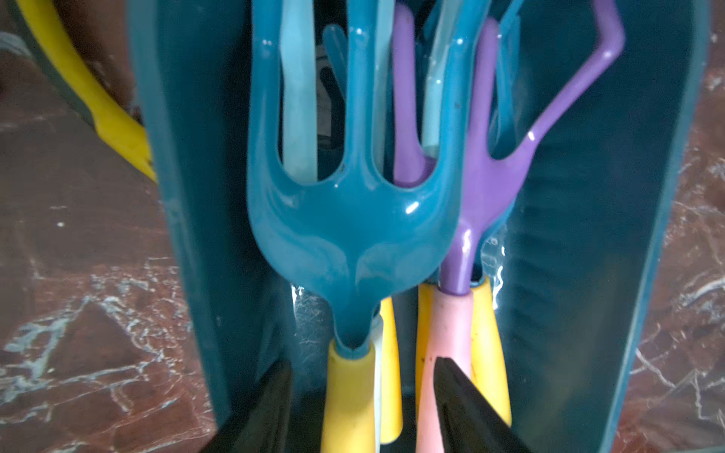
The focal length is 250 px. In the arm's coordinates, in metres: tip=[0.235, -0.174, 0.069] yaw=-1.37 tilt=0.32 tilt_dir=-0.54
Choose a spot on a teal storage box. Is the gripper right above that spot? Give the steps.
Teal storage box: at (585, 227)
Where the gripper would land: (362, 369)
Offset right in the image ≈ 0.107 m
Offset up in the image ≈ 0.043 m
Image right, in the arm's axes = (cos(yaw), sin(yaw)) = (cos(-1.37), sin(-1.37)) = (0.199, -0.980)
Image up, in the arm's axes = (-sin(yaw), cos(yaw)) = (0.980, 0.199)
Move = offset right × image right + offset up × image up = 0.107 × (0.199, -0.980) + 0.043 × (0.980, 0.199) = (0.063, -0.096) m
New position = tip + move = (0.235, -0.174) + (0.063, -0.096) = (0.298, -0.270) m
Distance to move = √(0.063² + (-0.096)²) = 0.115 m
Lined up (within 0.02 m)? 0.115 ≥ 0.02, so no
